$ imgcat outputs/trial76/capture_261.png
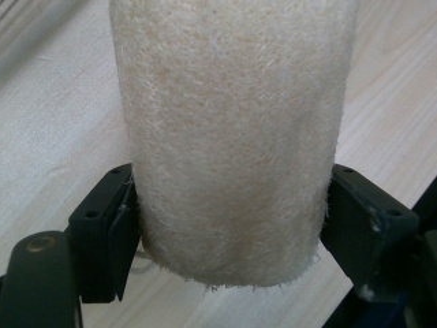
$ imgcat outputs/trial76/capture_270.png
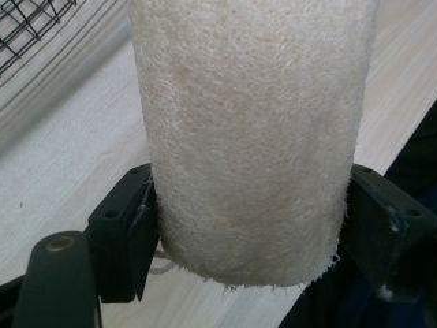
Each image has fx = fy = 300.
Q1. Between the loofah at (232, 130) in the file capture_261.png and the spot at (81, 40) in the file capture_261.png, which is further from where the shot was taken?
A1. The spot at (81, 40) in the file capture_261.png, it's more distant.

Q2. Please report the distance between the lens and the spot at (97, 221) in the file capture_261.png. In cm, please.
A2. Roughly 6.4 cm.

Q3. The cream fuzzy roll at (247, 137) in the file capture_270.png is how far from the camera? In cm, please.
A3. 5.6 cm from the camera.

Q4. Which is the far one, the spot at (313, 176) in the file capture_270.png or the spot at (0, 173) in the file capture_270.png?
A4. The spot at (0, 173) in the file capture_270.png, I'd say.

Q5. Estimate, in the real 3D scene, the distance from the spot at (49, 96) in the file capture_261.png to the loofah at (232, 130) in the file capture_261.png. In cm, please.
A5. 9.0 cm or so.

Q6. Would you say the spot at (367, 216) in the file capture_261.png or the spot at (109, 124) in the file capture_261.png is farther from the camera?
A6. The spot at (109, 124) in the file capture_261.png is farther.

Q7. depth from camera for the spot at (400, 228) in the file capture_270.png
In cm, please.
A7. Its depth is about 6.6 cm.

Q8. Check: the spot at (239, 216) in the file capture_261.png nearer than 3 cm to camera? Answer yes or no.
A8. No

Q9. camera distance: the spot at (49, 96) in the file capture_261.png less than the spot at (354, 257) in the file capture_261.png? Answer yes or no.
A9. No

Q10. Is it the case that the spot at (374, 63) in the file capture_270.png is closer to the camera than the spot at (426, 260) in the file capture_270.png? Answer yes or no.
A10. No

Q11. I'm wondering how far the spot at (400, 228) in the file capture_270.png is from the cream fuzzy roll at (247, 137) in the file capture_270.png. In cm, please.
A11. Looks like 4.1 cm.

